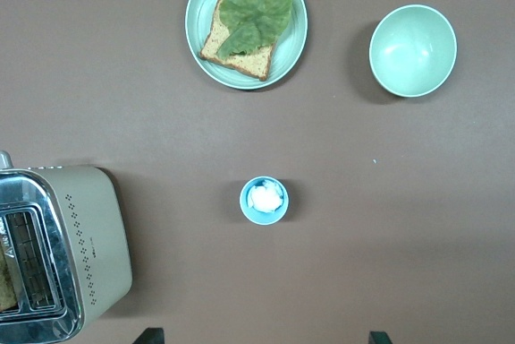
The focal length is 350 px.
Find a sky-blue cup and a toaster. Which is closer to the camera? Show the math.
Sky-blue cup: at (261, 219), depth ≈ 58.5 cm
Toaster: at (64, 253), depth ≈ 47.3 cm
Comparison: 47.3 < 58.5
Closer to the camera: toaster
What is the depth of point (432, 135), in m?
0.609
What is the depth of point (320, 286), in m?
0.660
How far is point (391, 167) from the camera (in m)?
0.620
